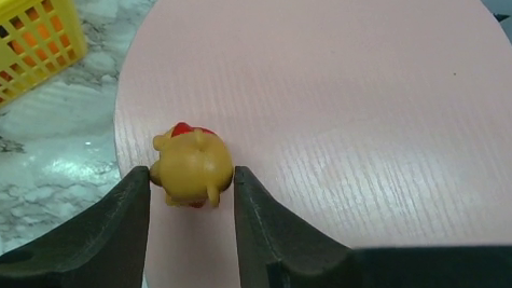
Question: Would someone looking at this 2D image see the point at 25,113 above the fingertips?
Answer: yes

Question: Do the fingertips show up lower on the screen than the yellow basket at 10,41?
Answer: yes

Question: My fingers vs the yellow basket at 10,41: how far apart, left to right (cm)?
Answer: 18.2 left

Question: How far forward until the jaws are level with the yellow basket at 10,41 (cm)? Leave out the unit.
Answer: 23.7

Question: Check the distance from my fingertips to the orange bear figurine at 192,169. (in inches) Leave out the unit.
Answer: 0.5

